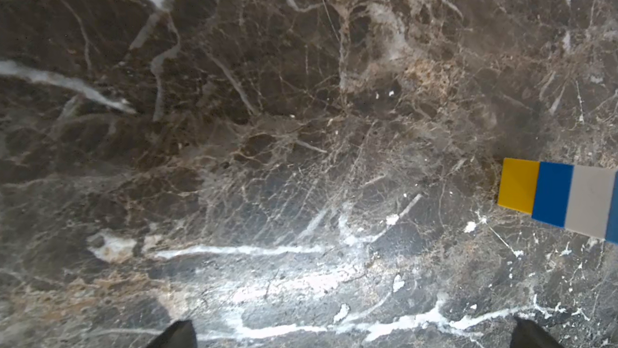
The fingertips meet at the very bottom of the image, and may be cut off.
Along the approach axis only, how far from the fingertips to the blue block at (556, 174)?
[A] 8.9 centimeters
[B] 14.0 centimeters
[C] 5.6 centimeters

A

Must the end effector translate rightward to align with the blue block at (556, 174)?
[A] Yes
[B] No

A

